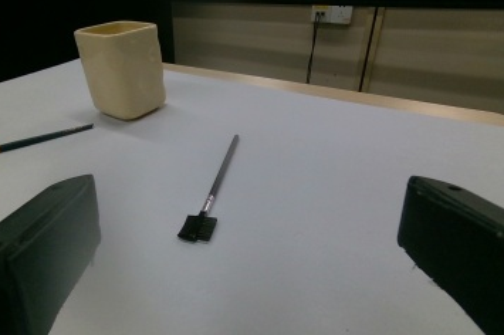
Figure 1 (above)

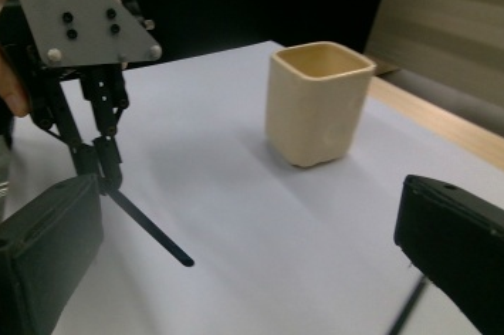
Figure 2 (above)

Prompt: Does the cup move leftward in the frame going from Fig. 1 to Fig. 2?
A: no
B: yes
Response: A

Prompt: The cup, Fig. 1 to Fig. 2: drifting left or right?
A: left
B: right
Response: B

